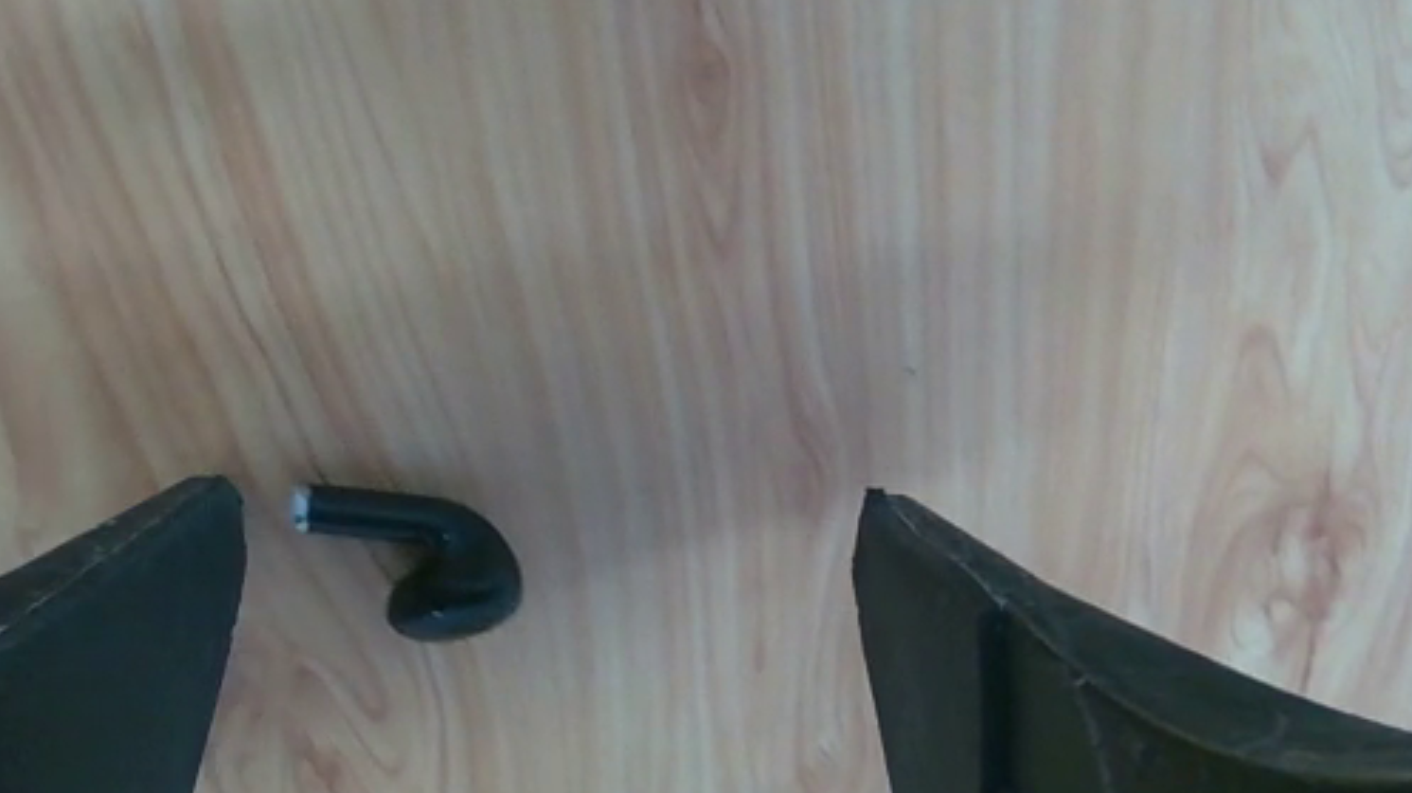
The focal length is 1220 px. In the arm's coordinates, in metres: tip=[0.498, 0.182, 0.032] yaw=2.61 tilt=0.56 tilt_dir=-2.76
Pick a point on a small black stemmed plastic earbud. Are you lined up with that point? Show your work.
Small black stemmed plastic earbud: at (455, 595)
Going straight down, the gripper lands at: (505, 458)
Offset right in the image ≈ -0.009 m
Offset up in the image ≈ -0.018 m
Image right, in the arm's axes = (cos(yaw), sin(yaw)) = (cos(2.61), sin(2.61)) = (-0.862, 0.507)
Image up, in the arm's axes = (-sin(yaw), cos(yaw)) = (-0.507, -0.862)
Move = offset right × image right + offset up × image up = -0.009 × (-0.862, 0.507) + (-0.018) × (-0.507, -0.862) = (0.017, 0.011) m
Target = tip + move = (0.498, 0.182) + (0.017, 0.011) = (0.515, 0.193) m
Length of the move = √(0.017² + 0.011²) = 0.02025 m
Lined up (within 0.02 m)? 0.02025 ≥ 0.02, so no
